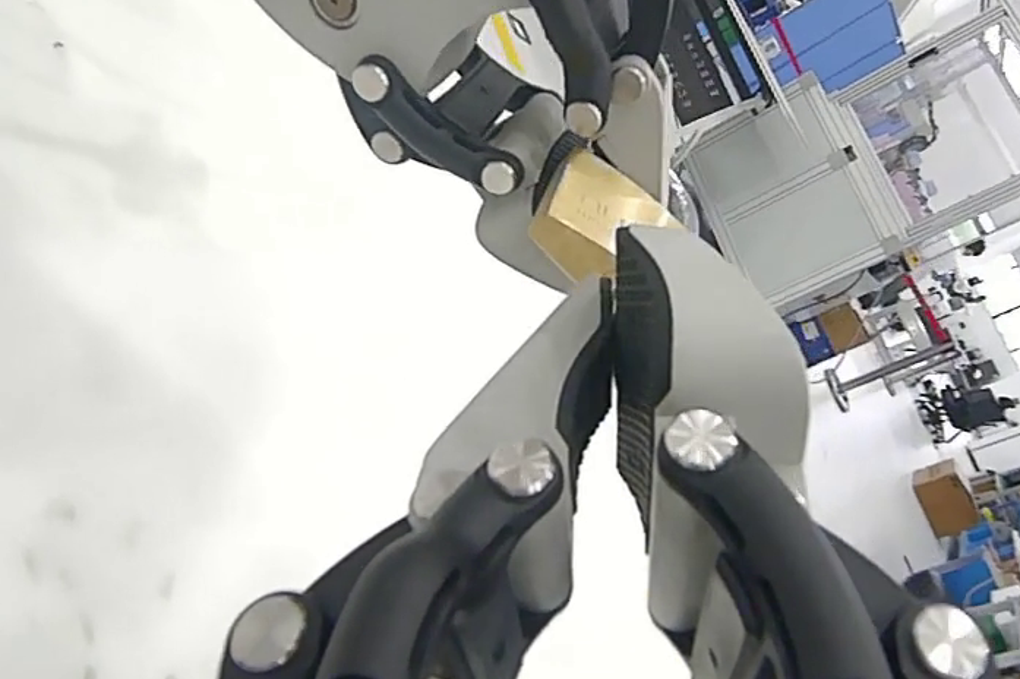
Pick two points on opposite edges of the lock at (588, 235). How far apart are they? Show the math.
Actual span ≈ 2.6 cm
Opposite edges: (561, 270), (632, 180)
Span in pixels = √((632 − 561)² + (270 − 180)²) = 115 px
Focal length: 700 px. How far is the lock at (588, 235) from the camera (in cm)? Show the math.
Depth = focal length × actual span / span in pixels = 700 × 2.6 / 115 = 15.8 cm
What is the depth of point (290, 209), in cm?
34.6
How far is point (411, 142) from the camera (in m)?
0.15
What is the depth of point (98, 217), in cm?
26.0
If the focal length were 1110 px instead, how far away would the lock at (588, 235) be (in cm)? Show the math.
Depth = focal length × actual span / span in pixels = 1110 × 2.6 / 115 = 25.1 cm
